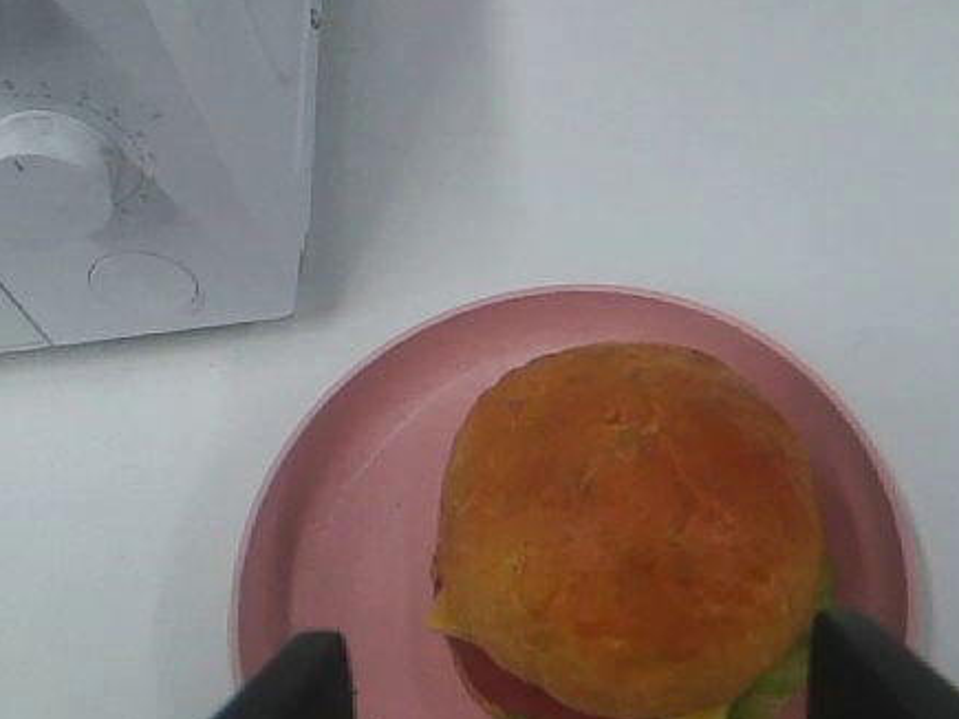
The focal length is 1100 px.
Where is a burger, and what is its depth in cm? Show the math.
Position in the image: (633, 587)
Edges: (435, 551), (823, 566)
Apparent size = sqrt((823 - 435)^2 + (566 - 551)^2) = 388 px
True size: about 10.0 cm
Distance from the camera = focal length * true size / apparent size = 1100 * 10.0 / 388 = 28.4 cm
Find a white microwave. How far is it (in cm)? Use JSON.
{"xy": [84, 91], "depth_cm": 31.7}
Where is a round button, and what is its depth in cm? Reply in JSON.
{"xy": [49, 168], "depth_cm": 31.8}
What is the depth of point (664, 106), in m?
0.481
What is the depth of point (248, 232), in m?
0.373
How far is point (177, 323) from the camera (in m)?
0.411
